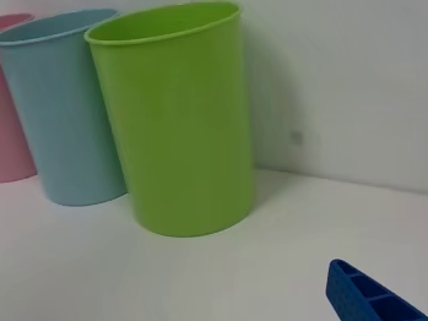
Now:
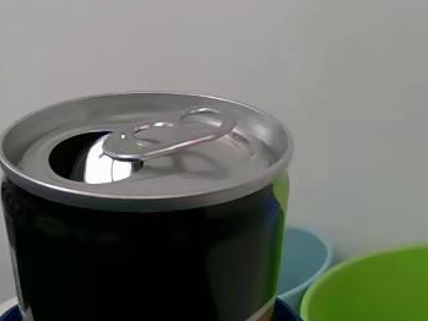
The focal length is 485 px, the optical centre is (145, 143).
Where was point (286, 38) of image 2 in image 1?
out of view
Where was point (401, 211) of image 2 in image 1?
out of view
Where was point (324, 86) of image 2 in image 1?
out of view
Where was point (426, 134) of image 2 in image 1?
out of view
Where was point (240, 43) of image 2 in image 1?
out of view
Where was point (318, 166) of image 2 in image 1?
out of view
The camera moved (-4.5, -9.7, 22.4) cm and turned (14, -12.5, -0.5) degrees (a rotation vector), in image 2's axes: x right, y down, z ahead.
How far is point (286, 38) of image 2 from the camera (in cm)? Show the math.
Same point in image 1: out of view, so can't triangulate
Depth by eye: about 41.3 cm
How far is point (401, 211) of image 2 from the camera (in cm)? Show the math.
Same point in image 1: out of view, so can't triangulate
Depth by eye: about 38.1 cm
